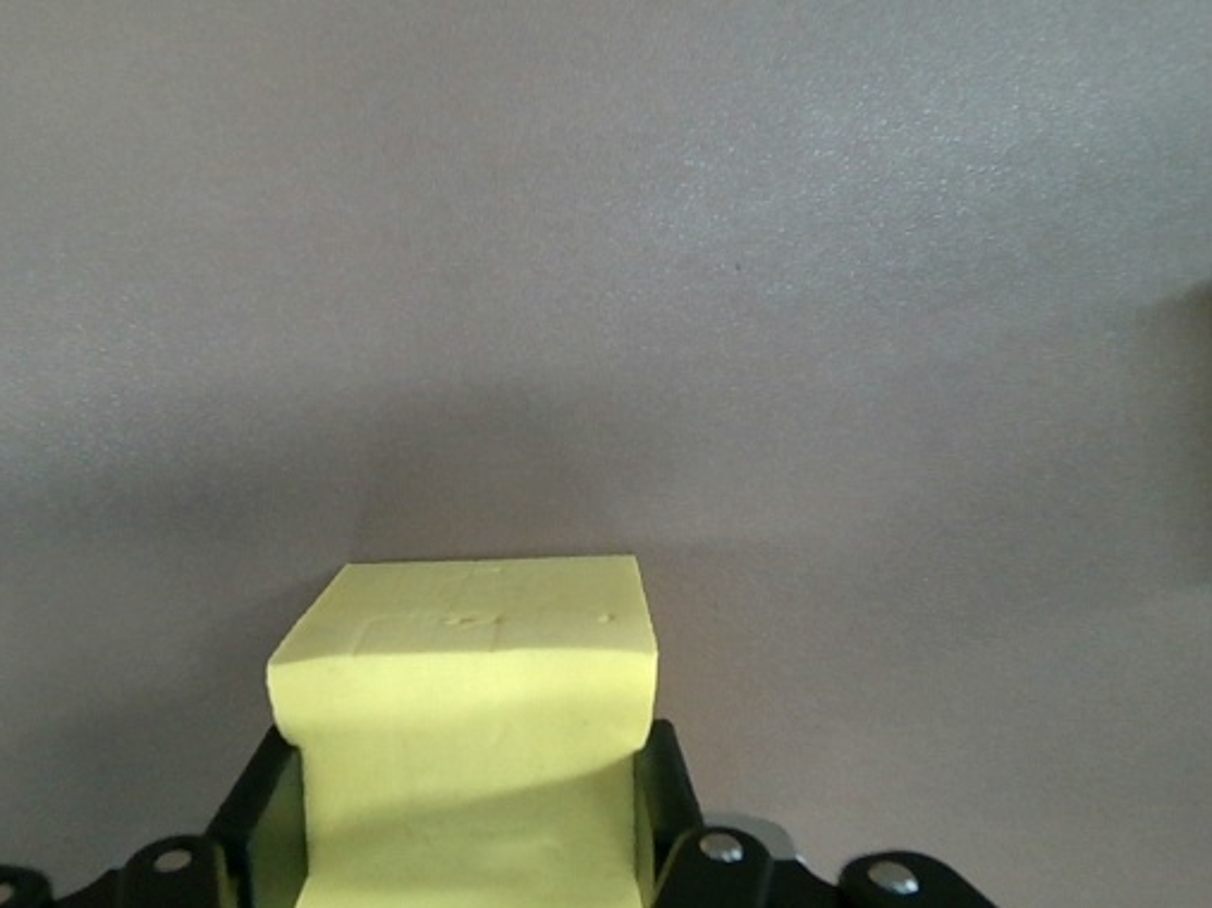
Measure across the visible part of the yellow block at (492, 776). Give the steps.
Actual size ≈ 5.0 cm
Endpoints: (307, 776), (629, 776)
Size in pixels = 629 − 307 = 322 px
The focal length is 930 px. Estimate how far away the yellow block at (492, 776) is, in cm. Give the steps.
Distance = focal length × actual size / size in pixels = 930 × 5.0 / 322 = 14.4 cm
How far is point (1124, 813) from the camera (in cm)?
19.9
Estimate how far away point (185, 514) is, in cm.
19.8
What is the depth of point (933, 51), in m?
0.183
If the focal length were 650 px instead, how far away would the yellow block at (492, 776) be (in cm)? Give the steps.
Distance = focal length × actual size / size in pixels = 650 × 5.0 / 322 = 10.1 cm
